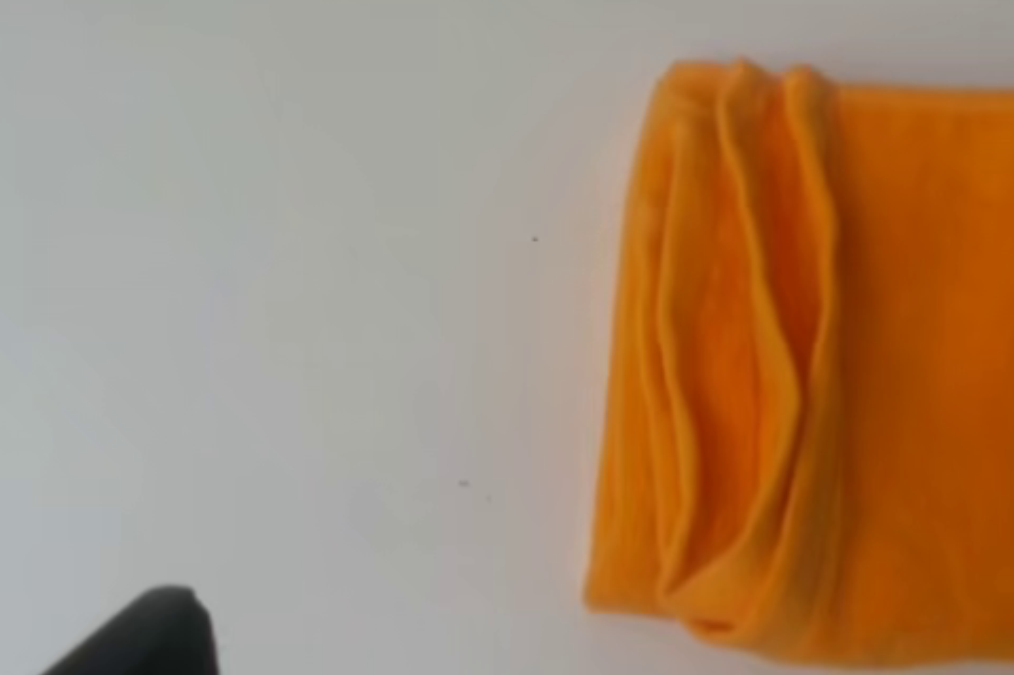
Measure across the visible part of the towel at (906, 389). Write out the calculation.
Physical size: about 17.7 cm
Endpoints: (881, 664), (935, 91)
Size in pixels = sqrt((935 - 881)^2 + (664 - 91)^2) = 576 px
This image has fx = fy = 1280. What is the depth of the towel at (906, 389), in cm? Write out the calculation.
Depth = focal length * physical size / size in pixels = 1280 * 17.7 / 576 = 39.3 cm
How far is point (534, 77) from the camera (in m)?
0.421
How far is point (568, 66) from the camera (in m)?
0.424
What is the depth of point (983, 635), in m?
0.367
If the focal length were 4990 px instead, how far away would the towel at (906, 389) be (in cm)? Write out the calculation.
Depth = focal length * physical size / size in pixels = 4990 * 17.7 / 576 = 153.3 cm
